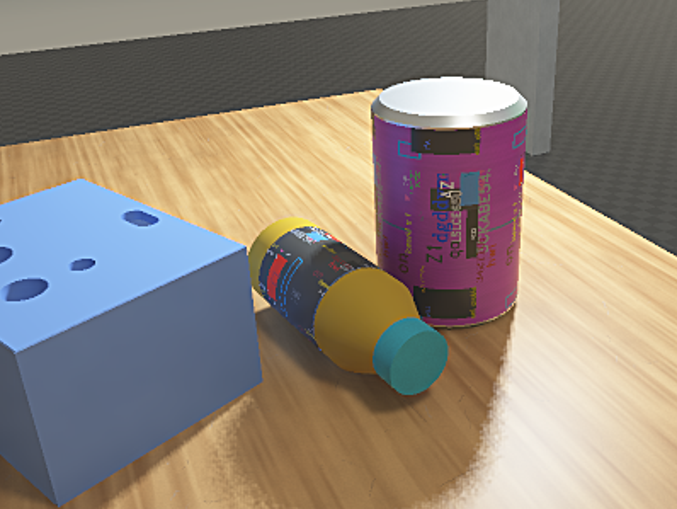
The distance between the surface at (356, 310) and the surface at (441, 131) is 9 centimetres.
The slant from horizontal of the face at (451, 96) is 0°.
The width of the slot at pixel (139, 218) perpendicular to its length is 1 centimetre.
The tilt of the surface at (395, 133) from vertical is 0°.
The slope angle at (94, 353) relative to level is 90°.
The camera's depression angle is 27°.
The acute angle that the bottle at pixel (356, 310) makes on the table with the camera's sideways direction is 59°.
